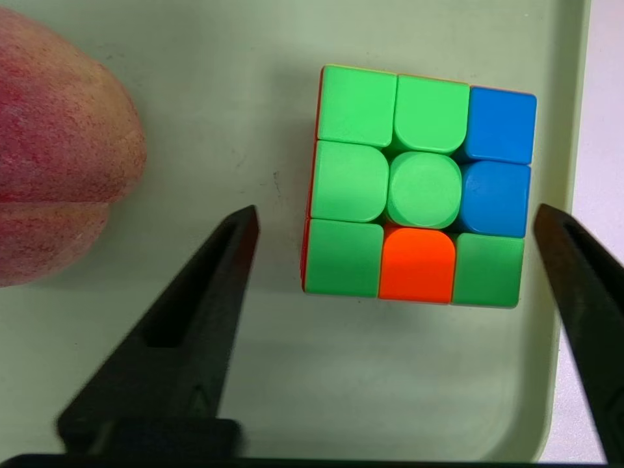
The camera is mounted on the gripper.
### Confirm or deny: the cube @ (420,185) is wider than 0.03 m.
Nope

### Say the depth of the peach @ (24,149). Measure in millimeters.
86 mm

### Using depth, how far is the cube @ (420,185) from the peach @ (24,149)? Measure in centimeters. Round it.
9 cm

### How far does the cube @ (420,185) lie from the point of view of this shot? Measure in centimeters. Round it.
10 cm

